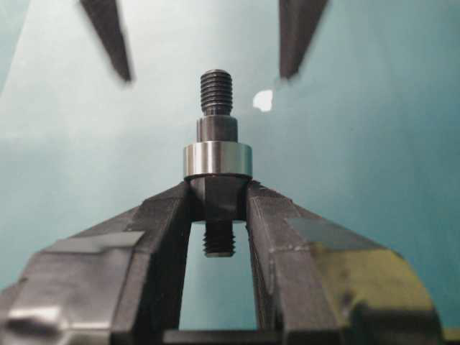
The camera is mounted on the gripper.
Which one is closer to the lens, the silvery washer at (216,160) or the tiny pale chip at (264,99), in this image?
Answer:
The silvery washer
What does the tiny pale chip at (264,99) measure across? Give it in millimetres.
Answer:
11 millimetres
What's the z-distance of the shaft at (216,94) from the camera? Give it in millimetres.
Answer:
162 millimetres
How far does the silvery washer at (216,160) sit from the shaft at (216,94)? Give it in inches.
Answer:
1 inch
